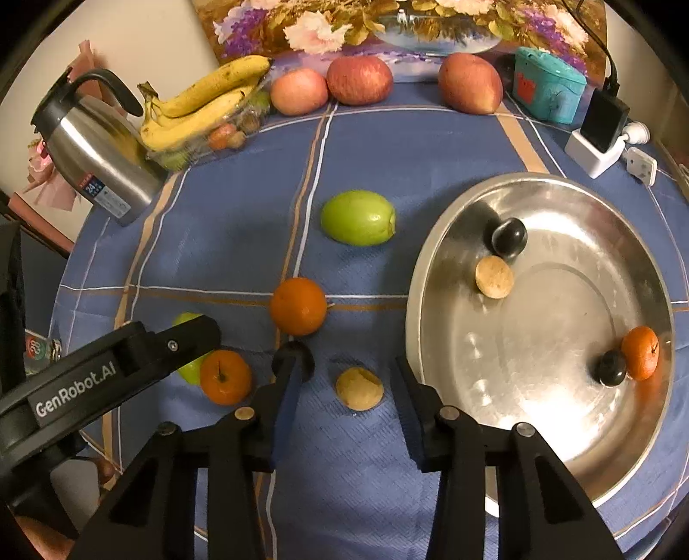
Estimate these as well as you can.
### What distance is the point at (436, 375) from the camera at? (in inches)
Maybe 5.0 in.

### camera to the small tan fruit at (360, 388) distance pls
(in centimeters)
Maybe 13.5 cm.

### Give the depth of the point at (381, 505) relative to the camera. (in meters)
0.121 m from the camera.

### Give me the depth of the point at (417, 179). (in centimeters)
I'd say 19.3 cm.

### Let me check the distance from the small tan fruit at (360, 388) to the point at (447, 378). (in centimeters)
Looks like 4.9 cm.

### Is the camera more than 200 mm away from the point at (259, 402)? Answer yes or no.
No

